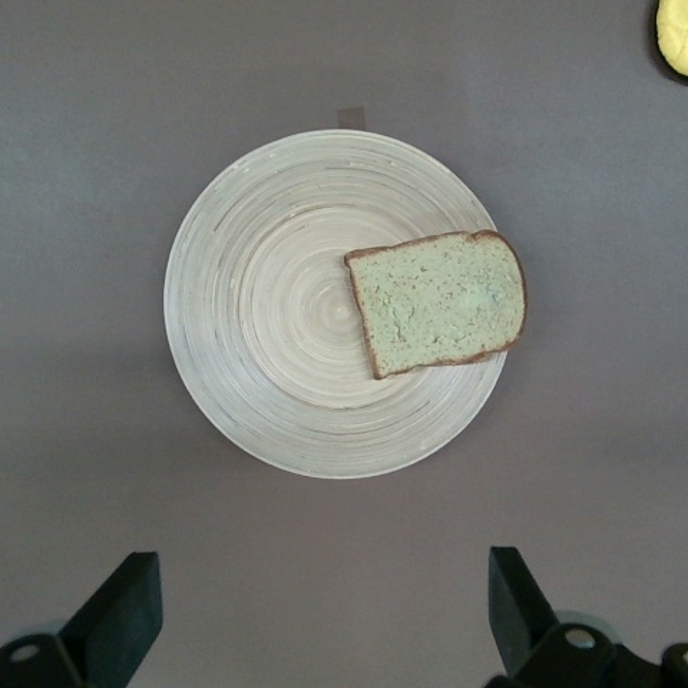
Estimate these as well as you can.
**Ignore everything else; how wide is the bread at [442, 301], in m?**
about 0.140 meters

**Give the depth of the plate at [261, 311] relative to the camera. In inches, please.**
about 20.1 inches

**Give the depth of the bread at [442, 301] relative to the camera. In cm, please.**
about 47.4 centimeters

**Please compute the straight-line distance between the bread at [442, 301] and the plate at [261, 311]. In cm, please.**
about 16.4 centimeters

